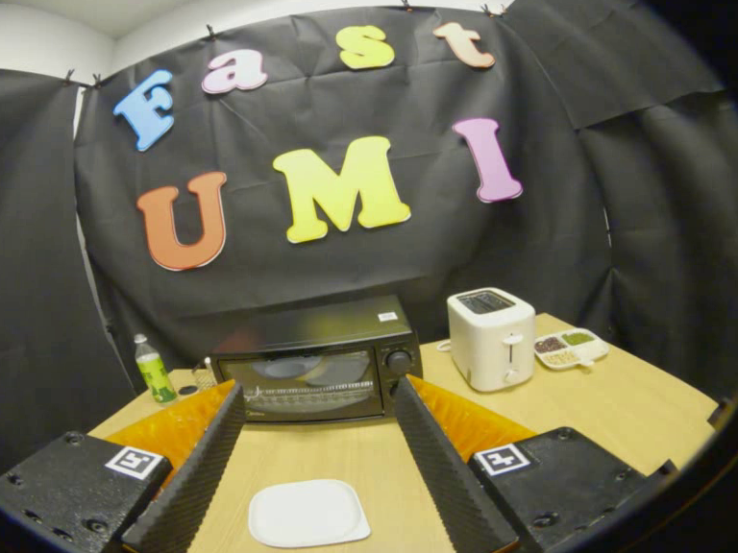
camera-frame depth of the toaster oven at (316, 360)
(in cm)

43.4

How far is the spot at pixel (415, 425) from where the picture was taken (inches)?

4.5

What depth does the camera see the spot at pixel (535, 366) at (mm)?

529

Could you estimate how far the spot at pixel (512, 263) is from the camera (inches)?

34.1

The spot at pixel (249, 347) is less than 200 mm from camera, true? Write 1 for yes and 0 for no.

0

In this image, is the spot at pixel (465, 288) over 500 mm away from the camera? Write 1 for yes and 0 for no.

1

